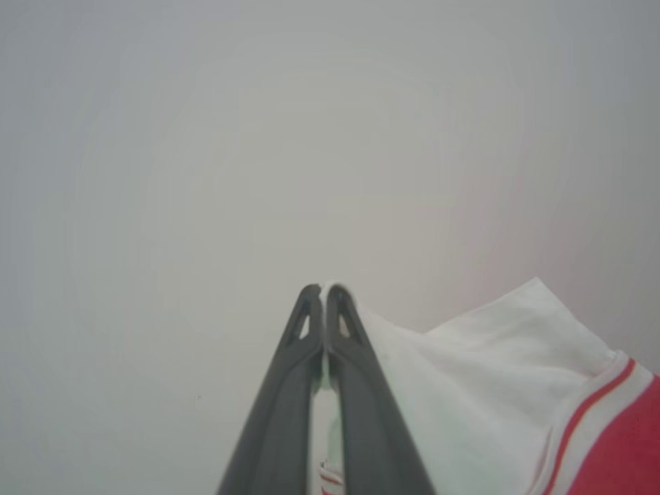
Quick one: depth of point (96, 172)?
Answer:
0.32 meters.
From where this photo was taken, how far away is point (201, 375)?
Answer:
0.33 meters.
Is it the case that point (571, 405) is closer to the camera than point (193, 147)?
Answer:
Yes.
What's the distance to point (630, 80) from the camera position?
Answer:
0.33 meters.
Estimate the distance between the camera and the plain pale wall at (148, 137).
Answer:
0.32 meters.
